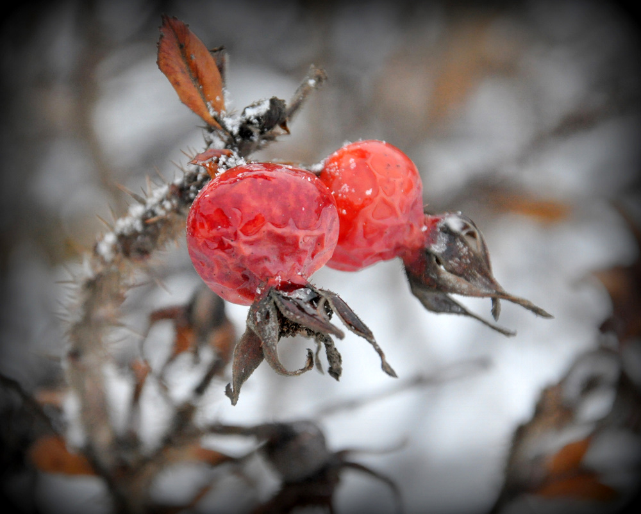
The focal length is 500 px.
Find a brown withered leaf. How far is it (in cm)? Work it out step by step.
Pixel: (190, 69)
Edges: (163, 16), (219, 127)
Apparent size = √((219 - 163)² + (127 - 16)²) = 124 px
Actual size ≈ 1.7 cm
Depth = focal length × actual size / apparent size = 500 × 1.7 / 124 = 6.9 cm
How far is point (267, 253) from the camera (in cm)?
6.6
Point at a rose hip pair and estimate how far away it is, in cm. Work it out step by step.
Pixel: (335, 232)
Edges: (189, 250), (484, 245)
Apparent size = √((484 - 189)² + (250 - 245)²) = 295 px
Actual size ≈ 4.0 cm
Depth = focal length × actual size / apparent size = 500 × 4.0 / 295 = 6.8 cm
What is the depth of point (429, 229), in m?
0.080
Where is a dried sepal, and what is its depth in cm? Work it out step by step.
Pixel: (294, 322)
Edges: (236, 345), (358, 318)
Apparent size = √((358 - 236)² + (345 - 318)²) = 125 px
Actual size ≈ 1.6 cm
Depth = focal length × actual size / apparent size = 500 × 1.6 / 125 = 6.4 cm
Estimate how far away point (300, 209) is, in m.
0.065
